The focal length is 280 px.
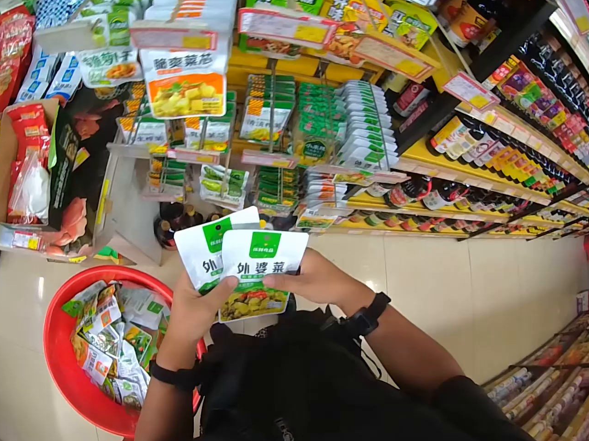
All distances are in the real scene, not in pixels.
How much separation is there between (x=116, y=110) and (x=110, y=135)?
0.08 meters

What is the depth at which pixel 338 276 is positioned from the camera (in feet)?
1.31

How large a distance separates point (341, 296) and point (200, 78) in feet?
1.20

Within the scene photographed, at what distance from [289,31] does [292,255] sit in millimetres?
284

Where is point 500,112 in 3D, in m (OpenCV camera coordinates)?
(0.499, -0.250, 0.504)

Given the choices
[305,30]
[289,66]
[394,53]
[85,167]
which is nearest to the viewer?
[305,30]

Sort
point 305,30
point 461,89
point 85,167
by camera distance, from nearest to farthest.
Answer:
1. point 305,30
2. point 461,89
3. point 85,167

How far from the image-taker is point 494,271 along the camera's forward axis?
1.93 metres

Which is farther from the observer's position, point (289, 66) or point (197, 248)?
point (289, 66)

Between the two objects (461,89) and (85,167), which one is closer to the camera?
(461,89)

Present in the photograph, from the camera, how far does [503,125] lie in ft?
1.72

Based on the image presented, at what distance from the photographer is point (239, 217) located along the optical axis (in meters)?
0.36

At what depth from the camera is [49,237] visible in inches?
16.81

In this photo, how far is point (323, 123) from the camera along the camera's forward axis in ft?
1.95

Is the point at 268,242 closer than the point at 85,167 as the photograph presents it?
Yes

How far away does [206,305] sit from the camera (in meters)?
0.34

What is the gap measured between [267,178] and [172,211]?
62.8cm

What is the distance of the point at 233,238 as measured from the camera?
1.139ft

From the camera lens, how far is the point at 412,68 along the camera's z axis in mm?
279

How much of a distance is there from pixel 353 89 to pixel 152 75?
0.51 metres

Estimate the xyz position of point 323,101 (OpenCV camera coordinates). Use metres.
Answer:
(0.071, -0.275, 0.615)

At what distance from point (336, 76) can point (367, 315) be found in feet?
1.98

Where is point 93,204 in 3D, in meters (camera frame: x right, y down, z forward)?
(-0.422, -0.031, 0.485)
